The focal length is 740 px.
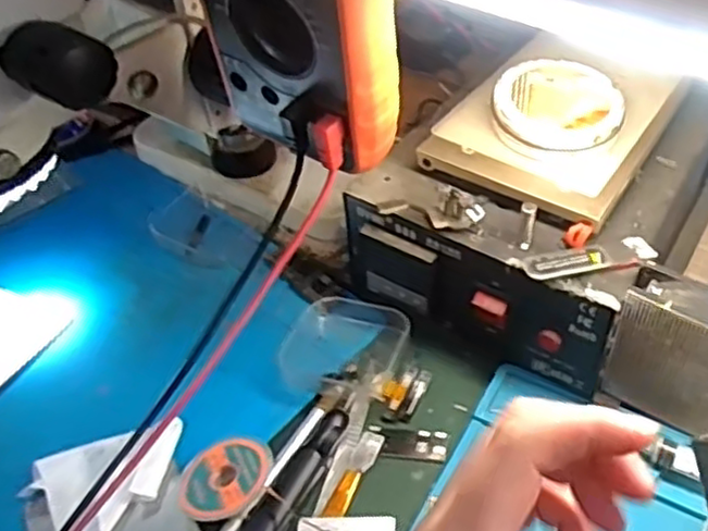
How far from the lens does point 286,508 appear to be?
0.374m

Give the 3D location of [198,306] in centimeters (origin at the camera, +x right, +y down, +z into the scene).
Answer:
(-9.4, 2.3, 49.9)

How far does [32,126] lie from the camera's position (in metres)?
0.373

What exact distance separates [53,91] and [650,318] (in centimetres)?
28.2

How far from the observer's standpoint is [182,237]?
1.700ft

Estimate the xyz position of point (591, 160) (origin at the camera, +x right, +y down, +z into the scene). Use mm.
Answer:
(131, -58, 387)

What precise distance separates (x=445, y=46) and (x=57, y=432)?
37.3cm

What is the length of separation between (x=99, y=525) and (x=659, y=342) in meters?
0.276

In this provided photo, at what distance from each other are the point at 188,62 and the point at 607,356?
0.281m

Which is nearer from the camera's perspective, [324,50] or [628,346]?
[324,50]

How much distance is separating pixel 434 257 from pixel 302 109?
4.37 inches

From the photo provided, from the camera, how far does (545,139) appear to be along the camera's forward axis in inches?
15.00

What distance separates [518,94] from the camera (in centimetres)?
39.9

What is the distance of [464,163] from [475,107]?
0.047m

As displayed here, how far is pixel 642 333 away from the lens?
0.351 metres

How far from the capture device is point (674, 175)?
1.324 ft

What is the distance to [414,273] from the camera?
1.360ft

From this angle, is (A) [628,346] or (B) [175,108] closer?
(A) [628,346]

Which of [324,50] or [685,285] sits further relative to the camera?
[685,285]

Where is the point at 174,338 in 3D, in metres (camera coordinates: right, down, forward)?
(-0.105, 0.042, 0.489)

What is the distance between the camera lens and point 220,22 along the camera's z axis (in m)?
0.329

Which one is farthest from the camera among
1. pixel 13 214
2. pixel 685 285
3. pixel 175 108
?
pixel 13 214

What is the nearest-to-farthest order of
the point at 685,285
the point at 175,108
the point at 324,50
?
the point at 324,50 → the point at 685,285 → the point at 175,108
